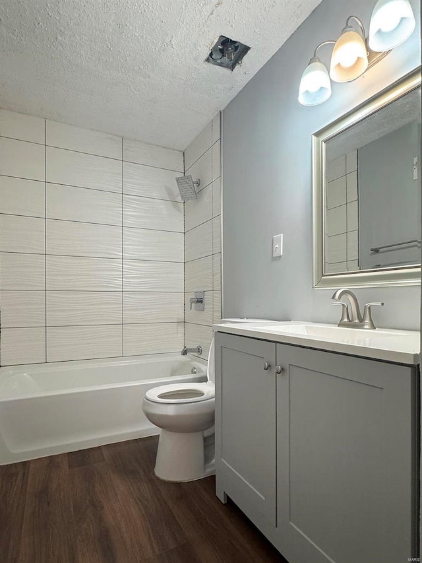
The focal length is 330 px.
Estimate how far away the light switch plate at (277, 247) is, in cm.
182.8
